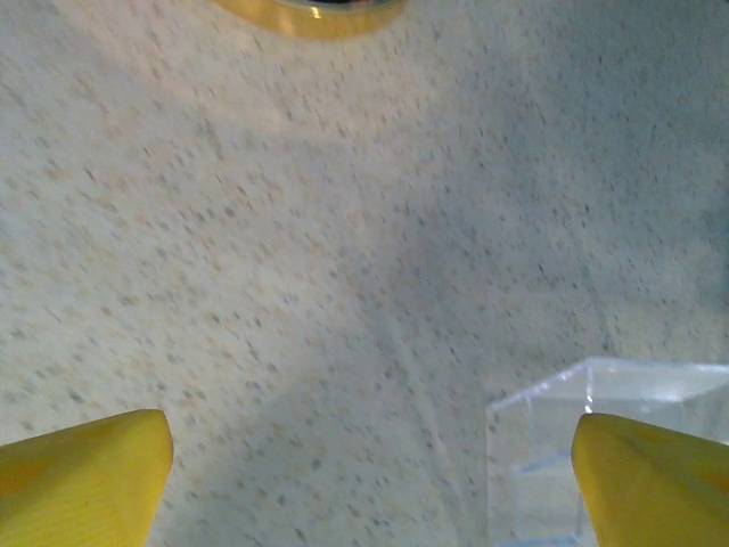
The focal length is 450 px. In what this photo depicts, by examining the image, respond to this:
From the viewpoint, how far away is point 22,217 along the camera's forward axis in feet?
0.544

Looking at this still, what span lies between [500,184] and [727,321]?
0.638ft

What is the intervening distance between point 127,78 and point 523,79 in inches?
8.78

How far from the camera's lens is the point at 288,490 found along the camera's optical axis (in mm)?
179

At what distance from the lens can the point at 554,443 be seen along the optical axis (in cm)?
22.8

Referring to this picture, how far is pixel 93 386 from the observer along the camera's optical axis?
6.40 inches

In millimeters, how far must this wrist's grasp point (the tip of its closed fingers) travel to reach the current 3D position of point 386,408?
111

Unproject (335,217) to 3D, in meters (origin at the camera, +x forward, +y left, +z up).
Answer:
(0.211, 0.014, 0.027)

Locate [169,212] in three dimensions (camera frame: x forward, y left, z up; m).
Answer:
(0.185, 0.082, 0.025)

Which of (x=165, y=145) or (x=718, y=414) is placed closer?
(x=165, y=145)

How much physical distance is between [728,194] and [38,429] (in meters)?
0.440

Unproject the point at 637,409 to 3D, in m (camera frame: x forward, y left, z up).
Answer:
(0.252, -0.157, -0.079)

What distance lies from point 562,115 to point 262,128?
192mm

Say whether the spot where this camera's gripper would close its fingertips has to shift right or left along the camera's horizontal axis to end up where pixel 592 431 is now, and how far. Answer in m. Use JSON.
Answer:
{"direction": "right", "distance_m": 0.043}

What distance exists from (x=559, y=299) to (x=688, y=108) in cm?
21.2

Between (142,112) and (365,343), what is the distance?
0.140 m

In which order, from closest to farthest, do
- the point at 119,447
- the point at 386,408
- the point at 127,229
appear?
1. the point at 119,447
2. the point at 127,229
3. the point at 386,408

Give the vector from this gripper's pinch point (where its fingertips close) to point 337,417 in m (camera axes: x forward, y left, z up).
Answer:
(0.099, 0.013, -0.028)

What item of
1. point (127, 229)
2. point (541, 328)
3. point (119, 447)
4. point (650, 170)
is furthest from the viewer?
point (650, 170)

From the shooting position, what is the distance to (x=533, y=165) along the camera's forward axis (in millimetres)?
264

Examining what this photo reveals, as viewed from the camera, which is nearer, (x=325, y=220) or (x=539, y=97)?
(x=325, y=220)

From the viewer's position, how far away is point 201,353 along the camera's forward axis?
7.01 inches

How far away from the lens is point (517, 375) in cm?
22.9

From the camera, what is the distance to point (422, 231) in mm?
227

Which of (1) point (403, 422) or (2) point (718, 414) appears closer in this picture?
(1) point (403, 422)

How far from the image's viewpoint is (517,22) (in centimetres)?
28.6

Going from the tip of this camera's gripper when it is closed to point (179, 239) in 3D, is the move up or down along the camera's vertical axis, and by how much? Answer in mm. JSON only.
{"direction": "up", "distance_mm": 48}
